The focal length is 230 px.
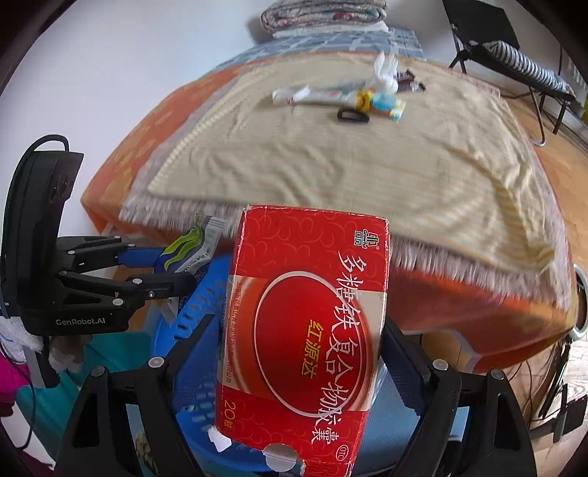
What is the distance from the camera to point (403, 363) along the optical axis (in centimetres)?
7.6

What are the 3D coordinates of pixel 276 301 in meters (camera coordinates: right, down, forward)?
(-0.009, 0.022, 0.105)

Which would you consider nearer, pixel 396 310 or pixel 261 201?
pixel 261 201

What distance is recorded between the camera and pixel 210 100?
39.9 cm

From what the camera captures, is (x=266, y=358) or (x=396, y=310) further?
(x=396, y=310)

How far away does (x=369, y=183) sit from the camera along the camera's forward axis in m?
0.19

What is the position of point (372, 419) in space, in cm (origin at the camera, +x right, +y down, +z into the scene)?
(14.8, 32.0, 33.4)

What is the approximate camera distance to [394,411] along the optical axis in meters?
0.33

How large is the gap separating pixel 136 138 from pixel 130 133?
7.03 inches

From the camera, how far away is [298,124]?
0.26m

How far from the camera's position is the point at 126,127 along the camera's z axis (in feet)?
1.95

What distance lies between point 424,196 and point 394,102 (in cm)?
15.6

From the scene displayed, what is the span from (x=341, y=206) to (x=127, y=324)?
183 mm

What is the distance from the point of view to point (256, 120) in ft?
0.94

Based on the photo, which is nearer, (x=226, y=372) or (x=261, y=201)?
(x=226, y=372)

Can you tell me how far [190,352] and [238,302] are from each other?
0.04 metres

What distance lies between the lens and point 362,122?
9.14 inches

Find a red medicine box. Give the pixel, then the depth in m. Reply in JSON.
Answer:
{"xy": [305, 330], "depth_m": 0.100}
